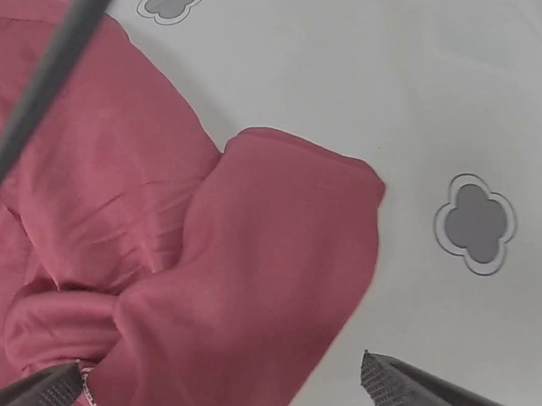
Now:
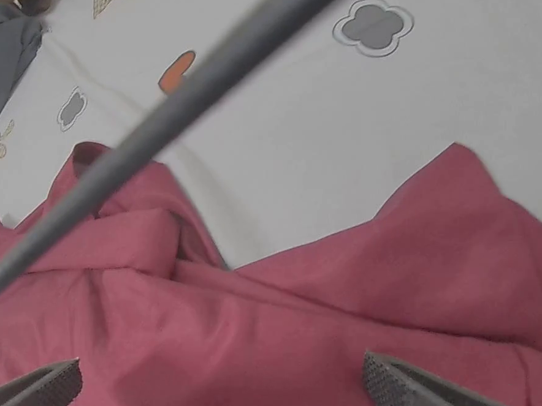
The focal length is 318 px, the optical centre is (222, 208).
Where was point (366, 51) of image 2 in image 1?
[162, 21]
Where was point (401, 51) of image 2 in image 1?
[192, 17]
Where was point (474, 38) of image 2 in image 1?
[255, 1]
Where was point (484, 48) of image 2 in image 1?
[263, 7]
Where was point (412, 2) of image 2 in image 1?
out of view
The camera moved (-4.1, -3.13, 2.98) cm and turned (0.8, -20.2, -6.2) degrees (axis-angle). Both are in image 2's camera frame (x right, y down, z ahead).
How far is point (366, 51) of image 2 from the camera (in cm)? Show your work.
Match in image 1: (162, 21)
Lens distortion: too large to triangulate
Depth ~ 16.1 cm
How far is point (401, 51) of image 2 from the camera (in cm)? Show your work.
Match in image 1: (192, 17)
Lens distortion: too large to triangulate
Depth ~ 15.1 cm
